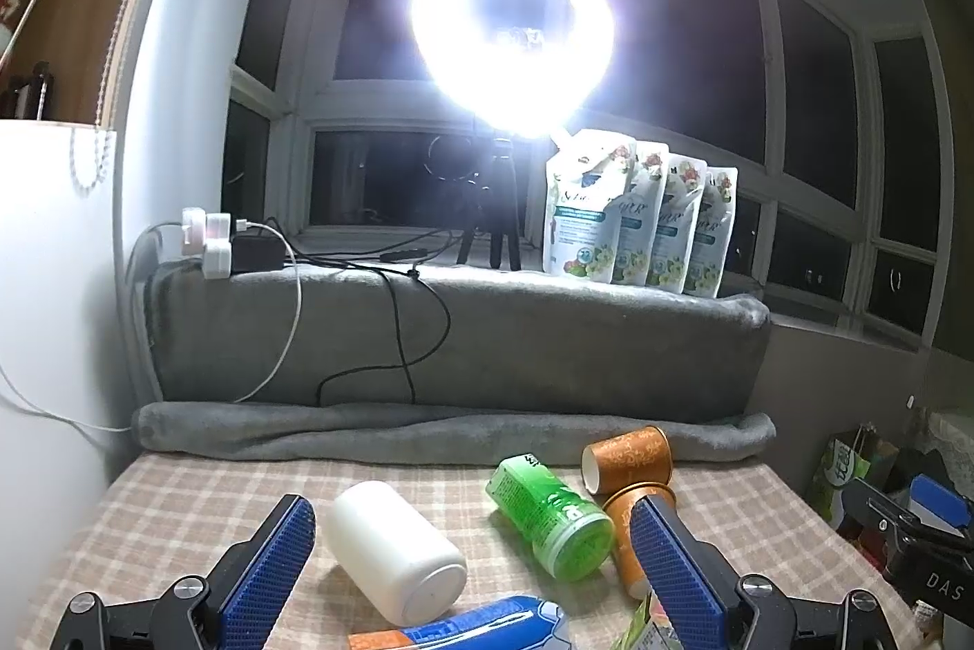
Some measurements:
Between the green bottle at x=567, y=531 and the white bottle at x=390, y=550, which has the larger pixel column number, counting from the image's left edge: the white bottle at x=390, y=550 or the green bottle at x=567, y=531? Answer: The green bottle
If the green bottle at x=567, y=531 were spun around to face directly toward the white bottle at x=390, y=550, which side of the picture would it be facing, right or left? Answer: Left
